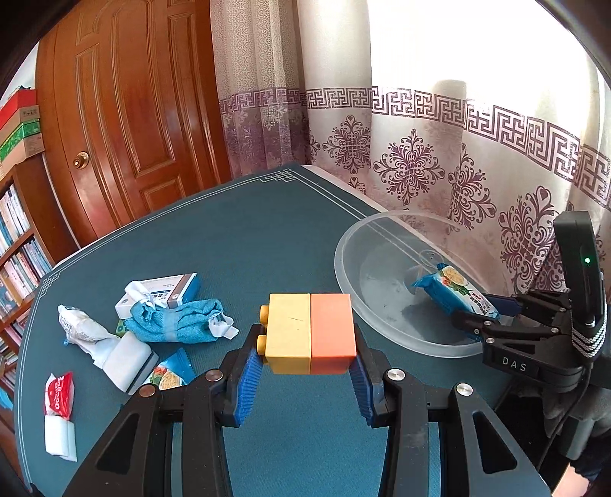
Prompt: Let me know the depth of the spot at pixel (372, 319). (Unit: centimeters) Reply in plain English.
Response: Around 19.5cm.

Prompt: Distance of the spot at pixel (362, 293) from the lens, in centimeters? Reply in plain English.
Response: The depth is 25.8cm.

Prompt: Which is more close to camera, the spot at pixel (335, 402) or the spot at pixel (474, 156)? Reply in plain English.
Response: the spot at pixel (335, 402)

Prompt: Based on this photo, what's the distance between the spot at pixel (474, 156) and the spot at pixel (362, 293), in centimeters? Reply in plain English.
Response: 24.2cm or so.

